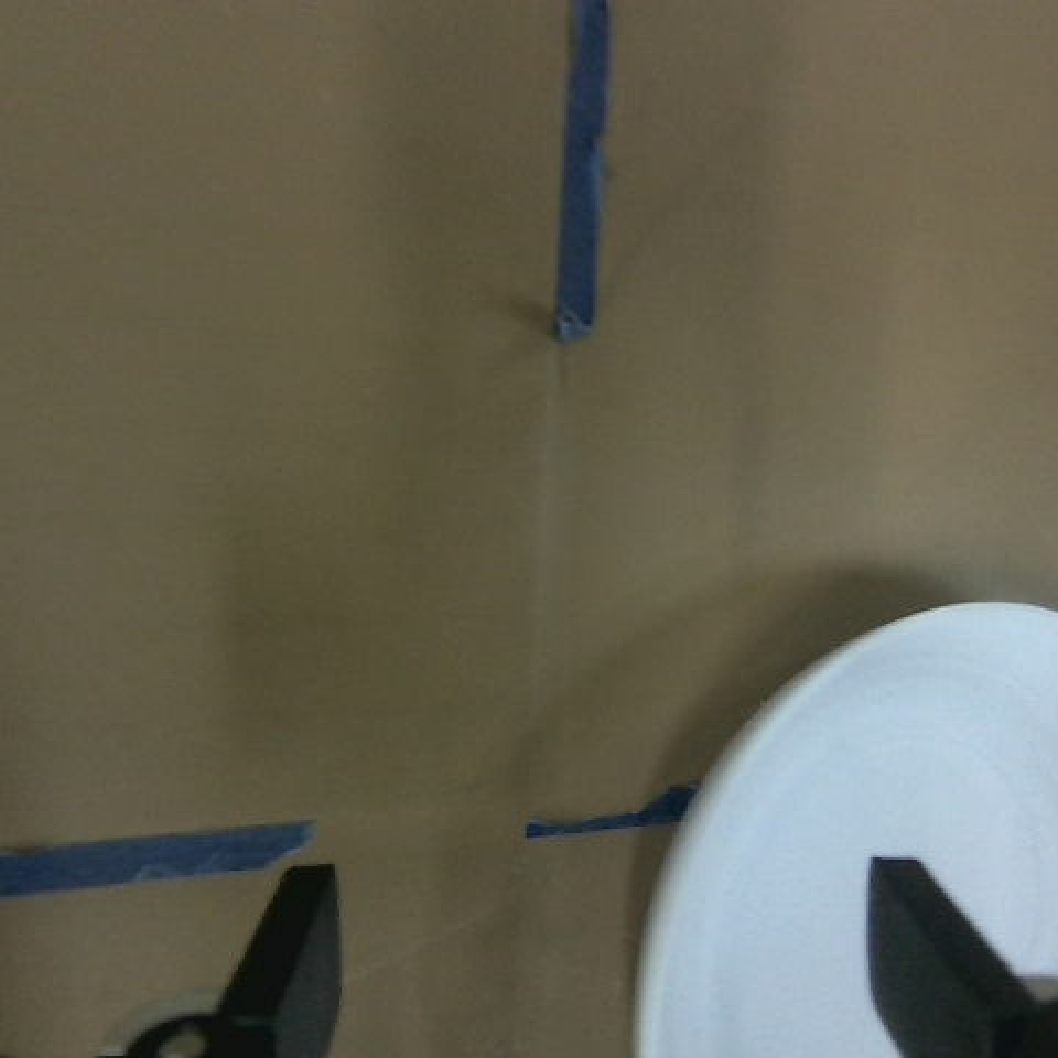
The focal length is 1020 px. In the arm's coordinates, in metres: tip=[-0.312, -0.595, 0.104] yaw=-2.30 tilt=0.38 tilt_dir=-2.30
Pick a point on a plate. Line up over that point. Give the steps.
Plate: at (984, 739)
Going straight down, the gripper lands at: (432, 737)
Gap right in the picture ~ 0.174 m
Gap up in the picture ~ -0.024 m
Picture right, in the arm's axes = (cos(yaw), sin(yaw)) = (cos(-2.30), sin(-2.30)) = (-0.666, -0.746)
Picture up, in the arm's axes = (-sin(yaw), cos(yaw)) = (0.746, -0.666)
Move = gap right * picture right + gap up * picture up = 0.174 * (-0.666, -0.746) + (-0.024) * (0.746, -0.666) = (-0.134, -0.114) m
Target = tip + move = (-0.312, -0.595) + (-0.134, -0.114) = (-0.446, -0.709) m
Distance to move = sqrt((-0.134)**2 + (-0.114)**2) = 0.176 m
Lined up already (within 0.02 m)? 0.176 >= 0.02, so no
